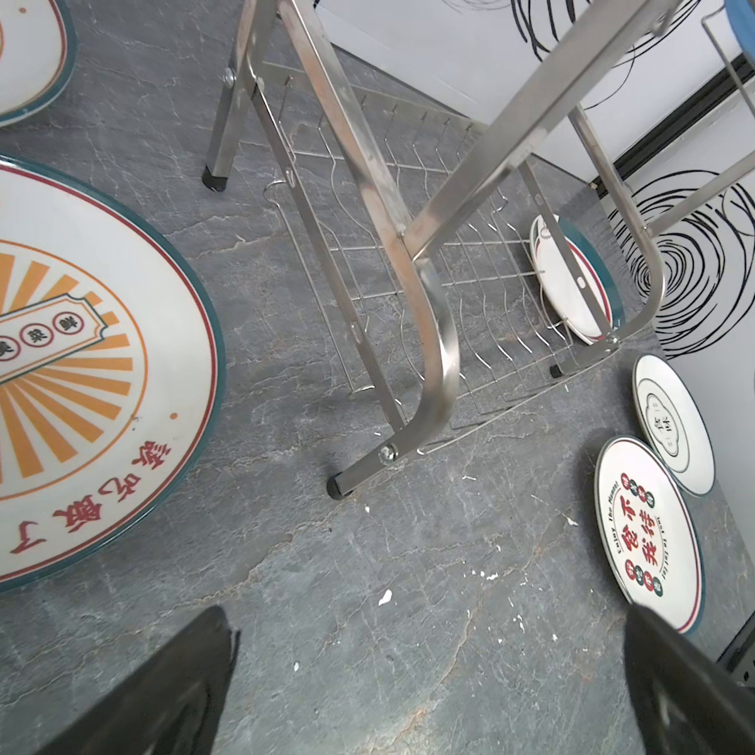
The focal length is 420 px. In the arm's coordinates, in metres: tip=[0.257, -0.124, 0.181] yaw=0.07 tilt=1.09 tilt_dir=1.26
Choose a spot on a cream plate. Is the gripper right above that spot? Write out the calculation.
Cream plate: pixel (25, 331)
Spot straight below the gripper: (227, 634)
Offset right in the image ~ -0.122 m
Offset up in the image ~ 0.124 m
Image right, in the arm's axes = (cos(yaw), sin(yaw)) = (cos(0.07), sin(0.07)) = (0.998, 0.070)
Image up, in the arm's axes = (-sin(yaw), cos(yaw)) = (-0.070, 0.998)
Move = offset right * image right + offset up * image up = -0.122 * (0.998, 0.070) + 0.124 * (-0.070, 0.998) = (-0.130, 0.115) m
Target = tip + move = (0.257, -0.124) + (-0.130, 0.115) = (0.127, -0.009) m
Distance to move = sqrt((-0.130)**2 + 0.115**2) = 0.174 m
Lined up (within 0.02 m)? 0.174 >= 0.02, so no
